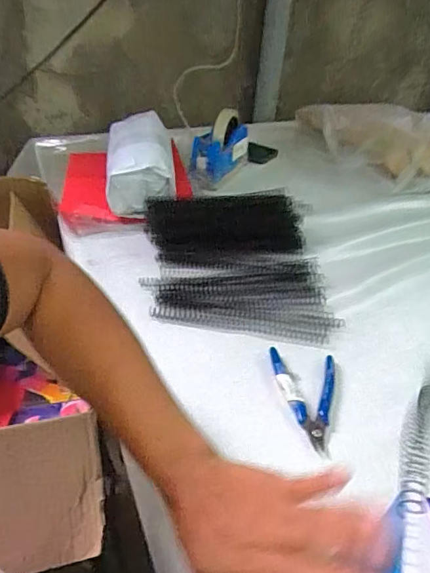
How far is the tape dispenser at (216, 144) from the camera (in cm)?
83.6
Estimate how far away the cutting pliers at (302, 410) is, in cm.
45.0
